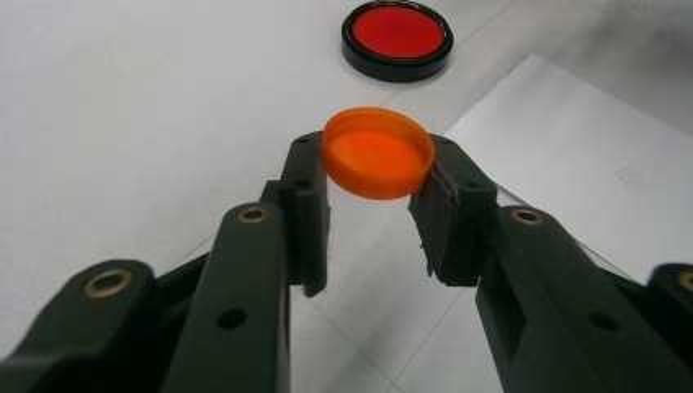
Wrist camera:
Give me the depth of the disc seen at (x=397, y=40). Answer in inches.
8.4 inches, roughly.
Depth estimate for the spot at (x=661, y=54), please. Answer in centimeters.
It's 23.7 centimeters away.
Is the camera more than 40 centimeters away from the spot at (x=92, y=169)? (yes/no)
no
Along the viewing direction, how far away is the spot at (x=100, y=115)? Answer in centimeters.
About 18.5 centimeters.
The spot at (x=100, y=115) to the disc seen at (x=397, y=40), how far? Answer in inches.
They're about 6.7 inches apart.
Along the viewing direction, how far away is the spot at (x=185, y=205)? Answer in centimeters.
It's roughly 15.9 centimeters from the lens.
